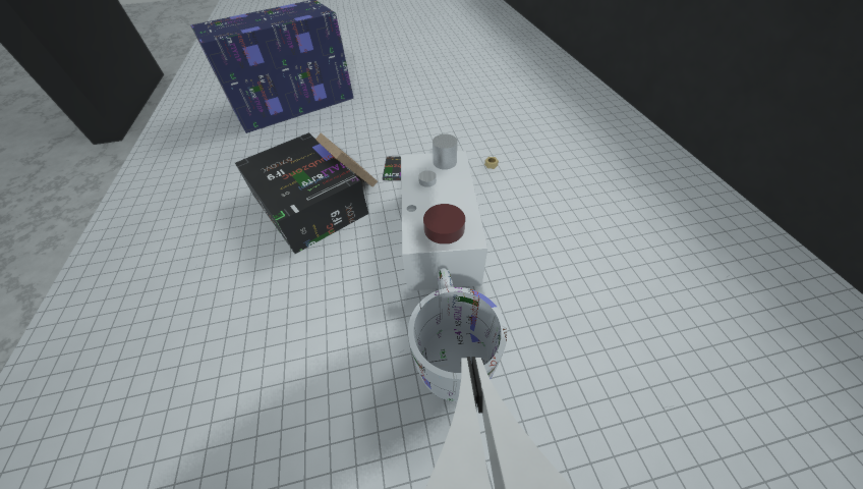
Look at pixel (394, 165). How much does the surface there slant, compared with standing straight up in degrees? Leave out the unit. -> 90
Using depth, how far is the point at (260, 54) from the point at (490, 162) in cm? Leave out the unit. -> 36.5
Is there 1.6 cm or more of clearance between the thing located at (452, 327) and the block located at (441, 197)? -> No.
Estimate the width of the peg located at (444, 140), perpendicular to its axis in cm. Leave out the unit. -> 2.7
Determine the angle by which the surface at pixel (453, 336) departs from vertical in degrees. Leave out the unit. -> 90
